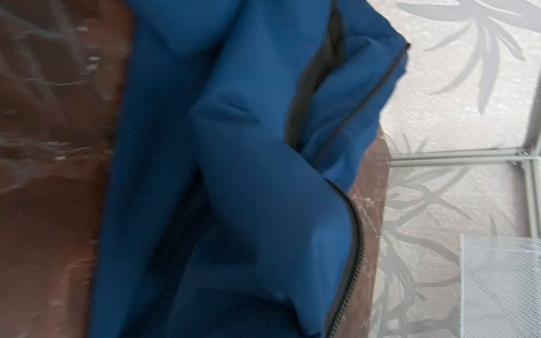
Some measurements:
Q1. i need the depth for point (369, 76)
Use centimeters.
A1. Roughly 37 cm.

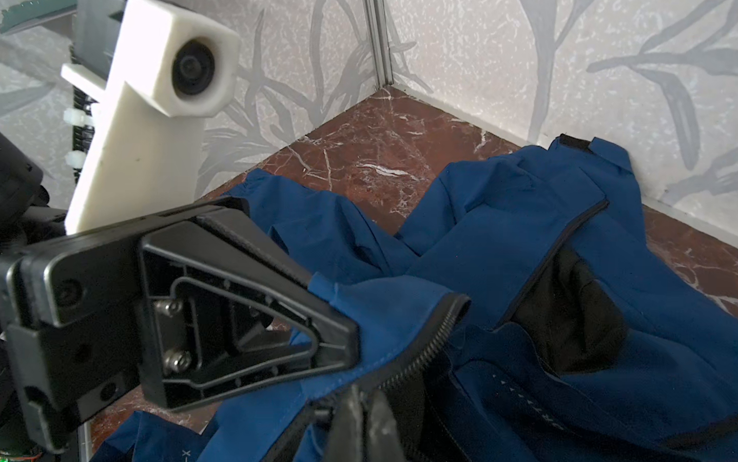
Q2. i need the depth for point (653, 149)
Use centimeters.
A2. Roughly 46 cm.

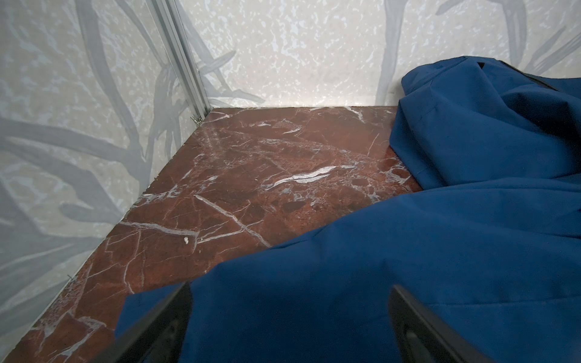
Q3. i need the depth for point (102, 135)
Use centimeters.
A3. Roughly 28 cm.

